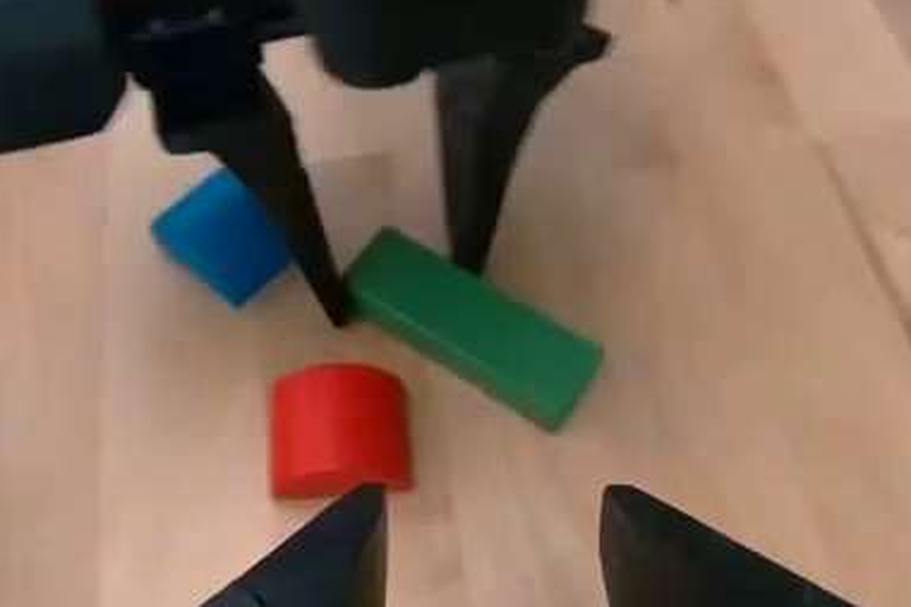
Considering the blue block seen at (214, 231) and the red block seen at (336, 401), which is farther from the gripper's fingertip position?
the blue block
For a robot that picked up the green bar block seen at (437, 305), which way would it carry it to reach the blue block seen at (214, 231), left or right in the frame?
left
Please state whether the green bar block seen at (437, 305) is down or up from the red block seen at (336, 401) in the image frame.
up
